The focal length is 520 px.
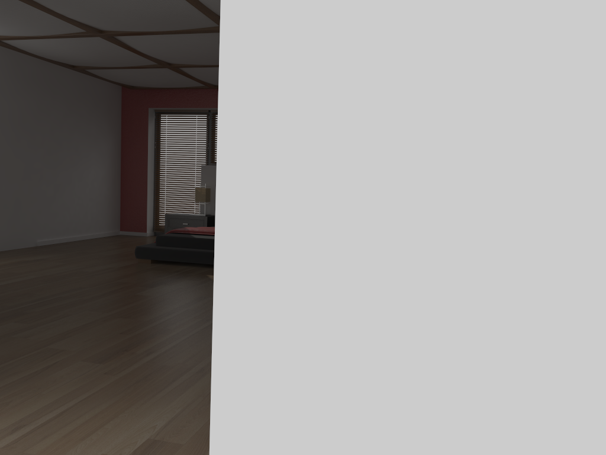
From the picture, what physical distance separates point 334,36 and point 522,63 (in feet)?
1.56

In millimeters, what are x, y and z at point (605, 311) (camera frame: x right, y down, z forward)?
(726, 201, 1261)

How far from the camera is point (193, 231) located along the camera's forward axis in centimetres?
626

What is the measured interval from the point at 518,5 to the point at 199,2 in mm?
3463

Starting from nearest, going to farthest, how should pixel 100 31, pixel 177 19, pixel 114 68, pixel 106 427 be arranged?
pixel 106 427
pixel 177 19
pixel 100 31
pixel 114 68

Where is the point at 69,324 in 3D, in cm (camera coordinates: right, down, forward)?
(-148, 62, 333)

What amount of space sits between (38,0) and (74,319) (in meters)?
2.69

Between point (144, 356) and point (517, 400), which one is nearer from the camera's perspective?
point (517, 400)

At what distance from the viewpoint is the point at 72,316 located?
355 cm

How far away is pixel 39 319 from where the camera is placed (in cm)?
344

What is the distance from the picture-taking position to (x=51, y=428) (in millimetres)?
1953

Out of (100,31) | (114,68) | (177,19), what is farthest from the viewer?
(114,68)

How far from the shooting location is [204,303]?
13.3ft

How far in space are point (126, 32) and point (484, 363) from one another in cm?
494

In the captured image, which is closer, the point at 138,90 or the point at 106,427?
the point at 106,427

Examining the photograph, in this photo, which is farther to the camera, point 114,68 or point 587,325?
point 114,68

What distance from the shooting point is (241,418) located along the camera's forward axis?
1.51 meters

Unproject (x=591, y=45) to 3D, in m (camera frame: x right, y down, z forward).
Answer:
(0.68, -0.43, 1.23)

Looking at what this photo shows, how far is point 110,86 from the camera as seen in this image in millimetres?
8361

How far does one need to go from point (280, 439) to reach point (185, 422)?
70 centimetres

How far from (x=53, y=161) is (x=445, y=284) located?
705 centimetres

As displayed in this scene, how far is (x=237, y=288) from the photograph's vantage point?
149cm

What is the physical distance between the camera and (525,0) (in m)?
1.26
